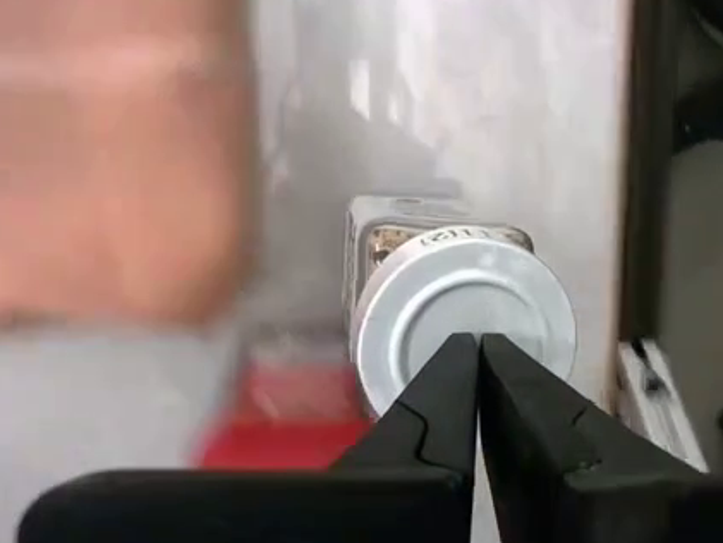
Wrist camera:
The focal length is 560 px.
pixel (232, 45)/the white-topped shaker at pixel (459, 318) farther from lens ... pixel (232, 45)
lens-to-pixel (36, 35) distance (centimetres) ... 17.3
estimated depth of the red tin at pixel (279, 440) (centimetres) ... 13.7
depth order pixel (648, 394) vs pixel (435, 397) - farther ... pixel (648, 394)
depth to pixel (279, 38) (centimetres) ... 19.2
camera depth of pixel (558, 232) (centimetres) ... 21.5
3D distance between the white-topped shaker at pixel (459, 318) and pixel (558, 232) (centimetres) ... 12.5
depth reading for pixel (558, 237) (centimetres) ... 21.6
